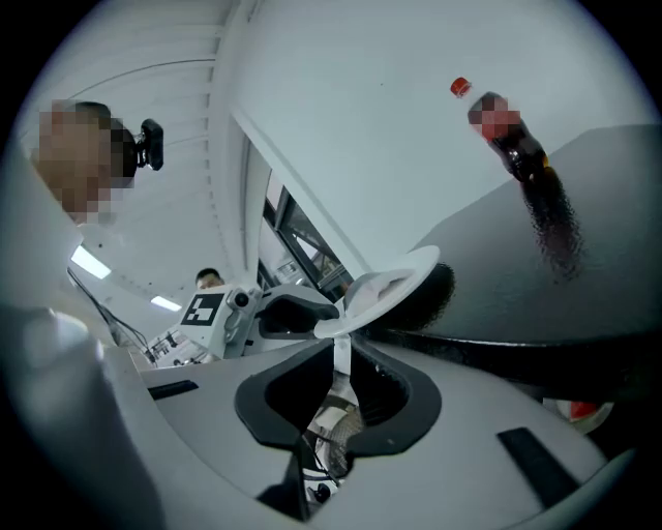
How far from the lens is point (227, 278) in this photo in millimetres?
3535

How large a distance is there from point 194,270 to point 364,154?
3.475m

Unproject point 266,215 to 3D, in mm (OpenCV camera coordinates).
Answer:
(-774, -504, 1547)

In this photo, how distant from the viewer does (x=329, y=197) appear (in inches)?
22.73

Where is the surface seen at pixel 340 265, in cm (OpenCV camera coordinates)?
(1.5, 1.8, 114.1)

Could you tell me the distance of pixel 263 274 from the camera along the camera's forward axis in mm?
2781

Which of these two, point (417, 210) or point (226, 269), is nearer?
point (417, 210)

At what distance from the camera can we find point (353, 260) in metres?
0.624

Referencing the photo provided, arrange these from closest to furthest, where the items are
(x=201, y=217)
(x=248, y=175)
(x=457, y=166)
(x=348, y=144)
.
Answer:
(x=457, y=166) → (x=348, y=144) → (x=248, y=175) → (x=201, y=217)

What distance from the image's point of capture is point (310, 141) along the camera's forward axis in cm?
50.1

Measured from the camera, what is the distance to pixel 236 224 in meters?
2.035

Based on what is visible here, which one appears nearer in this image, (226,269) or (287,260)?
(287,260)

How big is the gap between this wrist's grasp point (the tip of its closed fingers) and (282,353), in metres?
0.036

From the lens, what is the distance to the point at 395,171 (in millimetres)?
372

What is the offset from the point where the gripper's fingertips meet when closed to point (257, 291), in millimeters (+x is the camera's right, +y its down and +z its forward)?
(-107, -13, 96)

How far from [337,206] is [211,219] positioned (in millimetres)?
2348

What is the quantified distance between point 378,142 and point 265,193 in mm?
1251

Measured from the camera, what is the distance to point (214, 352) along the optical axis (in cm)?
13.2

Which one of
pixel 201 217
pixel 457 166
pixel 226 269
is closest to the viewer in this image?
pixel 457 166

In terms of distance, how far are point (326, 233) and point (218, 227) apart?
2425 mm

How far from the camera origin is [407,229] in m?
0.430

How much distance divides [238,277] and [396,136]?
168.56 inches

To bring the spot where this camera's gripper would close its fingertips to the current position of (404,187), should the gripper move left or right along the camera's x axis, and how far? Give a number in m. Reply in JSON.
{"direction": "right", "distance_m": 0.184}

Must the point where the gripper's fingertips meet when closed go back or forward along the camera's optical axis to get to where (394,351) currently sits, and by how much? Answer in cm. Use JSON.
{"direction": "back", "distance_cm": 2.4}

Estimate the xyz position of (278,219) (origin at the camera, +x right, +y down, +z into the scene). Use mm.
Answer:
(-570, -409, 1405)

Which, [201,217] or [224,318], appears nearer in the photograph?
[224,318]

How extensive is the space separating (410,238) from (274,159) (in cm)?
71.2
